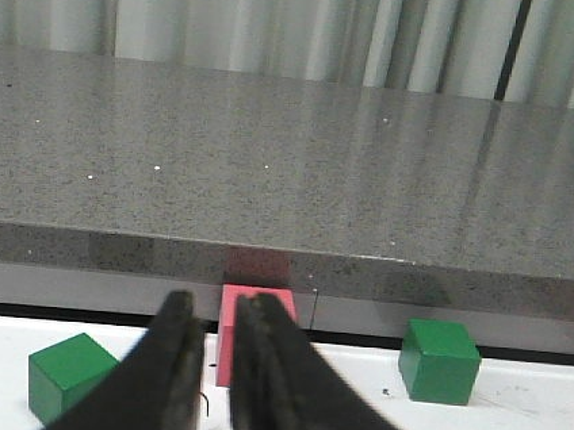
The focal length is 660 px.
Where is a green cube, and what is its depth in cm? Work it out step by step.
Position in the image: (439, 360)
Edges: (434, 402), (444, 322)
Span in the image = √((444 - 434)² + (402 - 322)²) = 81 px
Actual span ≈ 6.7 cm
Distance from the camera = focal length × actual span / span in the image = 660 × 6.7 / 81 = 54.6 cm
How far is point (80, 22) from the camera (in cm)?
113.6
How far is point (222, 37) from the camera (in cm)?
115.0
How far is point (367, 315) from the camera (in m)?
0.60
